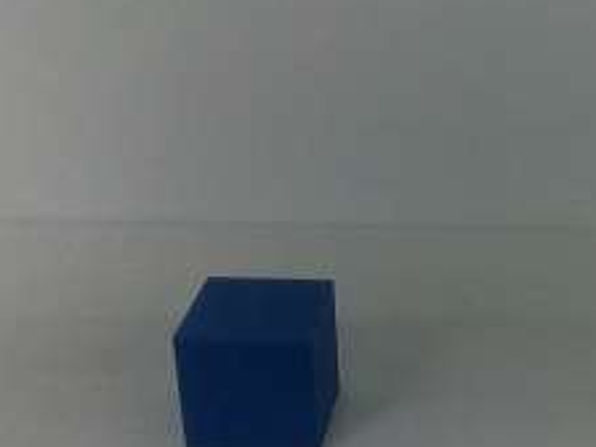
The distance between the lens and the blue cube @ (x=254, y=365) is 17.5 inches.
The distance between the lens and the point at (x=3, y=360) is 21.6 inches.
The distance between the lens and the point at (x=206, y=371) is 17.7 inches.
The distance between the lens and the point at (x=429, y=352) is 20.9 inches.
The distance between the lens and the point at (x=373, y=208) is 25.9 inches.
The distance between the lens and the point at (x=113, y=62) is 25.5 inches.
